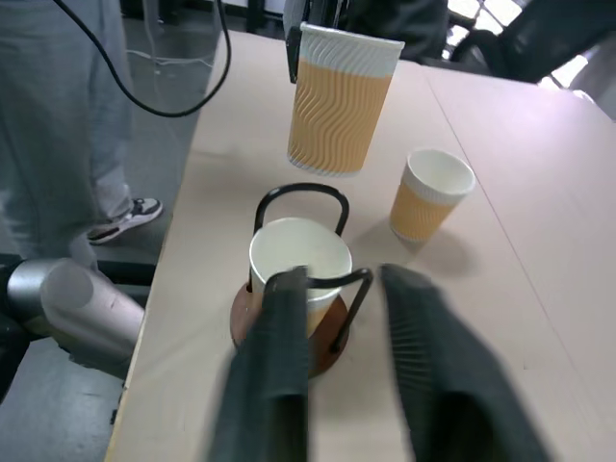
What's the camera's distance to the spot at pixel <608, 243>? Give it in inches. Number only.
Answer:
19.6
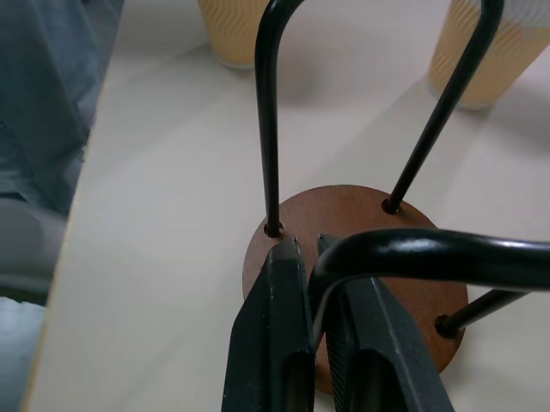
What's the camera's distance to the spot at pixel <272, 198>? Give it in inches. Number only.
Answer:
4.9
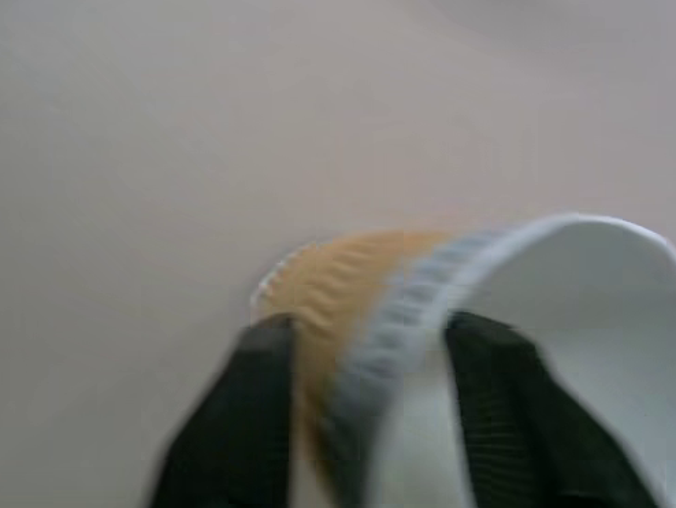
What's the camera's distance to the spot at pixel <242, 248>? Give it in inches. Number only.
Answer:
5.8
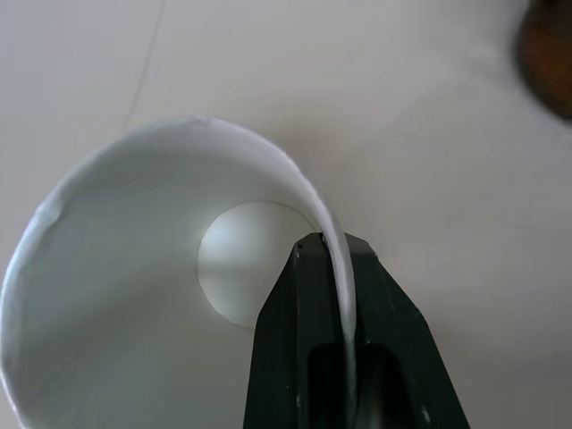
What's the camera's distance to the spot at pixel <222, 293>? Give it in inches. Number only.
Answer:
5.5
